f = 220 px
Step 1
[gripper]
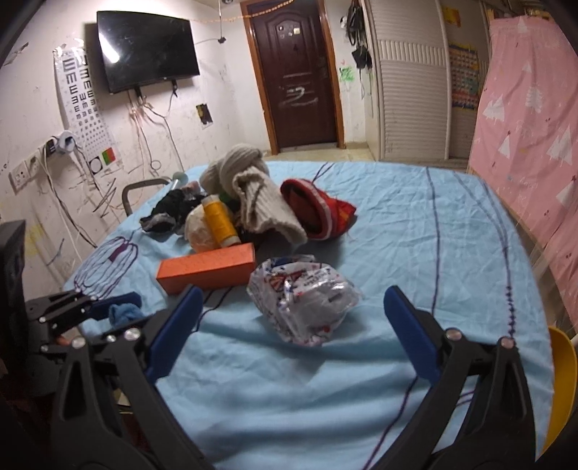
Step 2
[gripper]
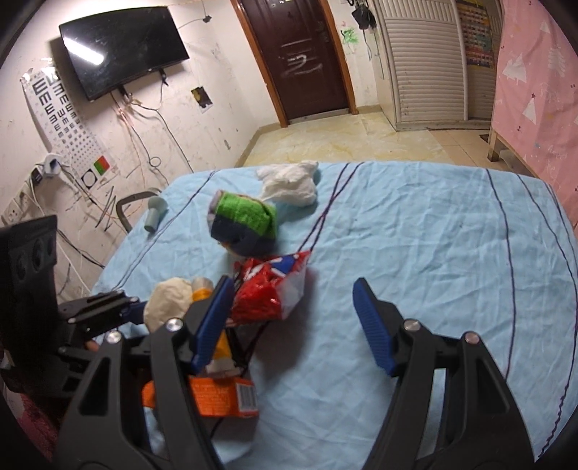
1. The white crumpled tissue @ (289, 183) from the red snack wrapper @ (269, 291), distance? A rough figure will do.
roughly 11 cm
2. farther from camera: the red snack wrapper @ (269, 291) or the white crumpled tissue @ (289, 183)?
the white crumpled tissue
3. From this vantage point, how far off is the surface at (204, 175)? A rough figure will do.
roughly 33 cm
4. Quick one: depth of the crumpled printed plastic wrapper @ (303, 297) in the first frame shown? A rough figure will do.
roughly 13 cm
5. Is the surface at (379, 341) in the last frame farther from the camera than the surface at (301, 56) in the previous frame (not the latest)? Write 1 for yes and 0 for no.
0
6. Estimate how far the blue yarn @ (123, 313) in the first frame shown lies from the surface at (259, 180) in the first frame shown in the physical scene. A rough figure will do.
roughly 18 cm
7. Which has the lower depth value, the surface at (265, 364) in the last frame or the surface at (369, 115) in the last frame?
the surface at (265, 364) in the last frame
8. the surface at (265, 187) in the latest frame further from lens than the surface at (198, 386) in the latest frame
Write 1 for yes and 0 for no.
1
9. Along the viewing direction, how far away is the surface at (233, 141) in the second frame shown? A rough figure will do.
roughly 193 cm
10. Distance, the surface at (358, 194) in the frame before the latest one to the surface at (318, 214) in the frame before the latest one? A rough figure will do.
roughly 10 cm
